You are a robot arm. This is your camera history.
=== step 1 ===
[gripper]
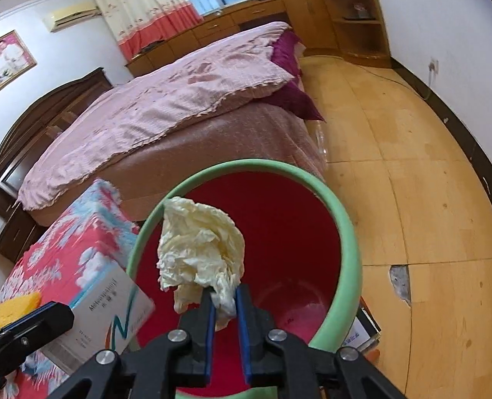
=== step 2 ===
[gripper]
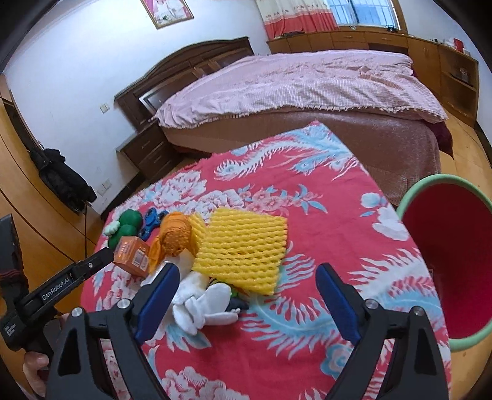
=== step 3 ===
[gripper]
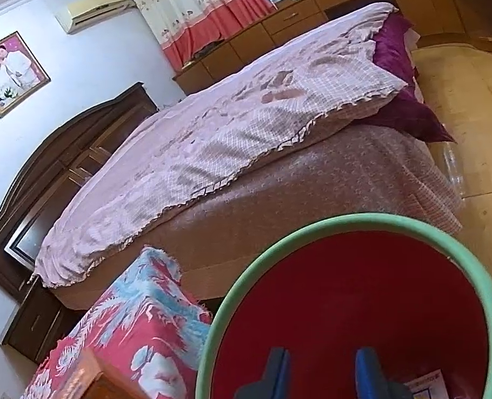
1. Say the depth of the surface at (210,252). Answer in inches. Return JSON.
{"answer_in": 32.6}
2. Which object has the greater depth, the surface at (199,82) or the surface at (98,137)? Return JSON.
{"answer": "surface at (199,82)"}
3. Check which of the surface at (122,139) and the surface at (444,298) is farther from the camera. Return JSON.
{"answer": "surface at (122,139)"}
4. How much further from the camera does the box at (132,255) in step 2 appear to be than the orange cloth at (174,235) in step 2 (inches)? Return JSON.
{"answer_in": 2.1}
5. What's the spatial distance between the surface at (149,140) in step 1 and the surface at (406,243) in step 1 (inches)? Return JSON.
{"answer_in": 34.6}
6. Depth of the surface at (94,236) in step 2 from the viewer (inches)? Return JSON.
{"answer_in": 43.3}
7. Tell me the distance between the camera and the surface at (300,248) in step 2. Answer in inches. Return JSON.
{"answer_in": 7.1}
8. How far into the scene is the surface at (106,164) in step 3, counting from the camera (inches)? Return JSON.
{"answer_in": 87.0}
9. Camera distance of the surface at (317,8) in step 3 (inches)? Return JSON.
{"answer_in": 97.1}
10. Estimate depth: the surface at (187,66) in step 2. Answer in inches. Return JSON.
{"answer_in": 64.0}
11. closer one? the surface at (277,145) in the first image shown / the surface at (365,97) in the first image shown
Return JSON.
{"answer": "surface at (277,145) in the first image shown"}
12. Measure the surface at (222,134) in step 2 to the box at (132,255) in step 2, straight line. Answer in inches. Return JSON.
{"answer_in": 37.2}
